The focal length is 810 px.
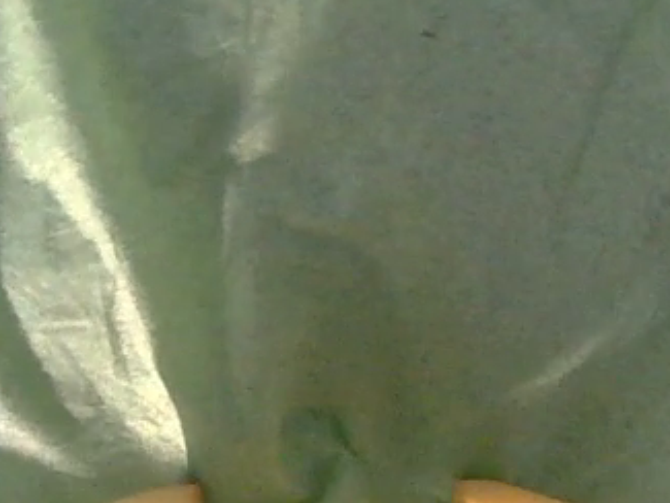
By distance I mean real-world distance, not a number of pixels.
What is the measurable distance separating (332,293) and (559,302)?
0.02 meters

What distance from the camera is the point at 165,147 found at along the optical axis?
75 mm

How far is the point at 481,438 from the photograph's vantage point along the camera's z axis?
82 millimetres

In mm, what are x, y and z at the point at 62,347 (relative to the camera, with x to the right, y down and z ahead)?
(-27, 10, 80)

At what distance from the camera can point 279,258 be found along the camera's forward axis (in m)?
0.08

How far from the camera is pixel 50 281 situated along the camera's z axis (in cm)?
7.8

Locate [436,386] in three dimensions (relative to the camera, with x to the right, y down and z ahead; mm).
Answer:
(10, 13, 80)

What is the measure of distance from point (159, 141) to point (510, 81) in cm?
3.3

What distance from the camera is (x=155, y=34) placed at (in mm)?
73

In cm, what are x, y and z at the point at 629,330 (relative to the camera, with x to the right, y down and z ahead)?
(2.9, 0.8, 8.0)

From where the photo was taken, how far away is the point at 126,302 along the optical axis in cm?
7.9

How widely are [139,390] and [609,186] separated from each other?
0.163ft

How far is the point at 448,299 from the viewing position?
0.08 meters

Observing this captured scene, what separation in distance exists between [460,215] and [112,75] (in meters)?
0.04

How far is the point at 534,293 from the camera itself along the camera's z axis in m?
0.08

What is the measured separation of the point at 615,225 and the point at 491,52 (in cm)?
2.0

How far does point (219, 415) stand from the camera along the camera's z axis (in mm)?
81
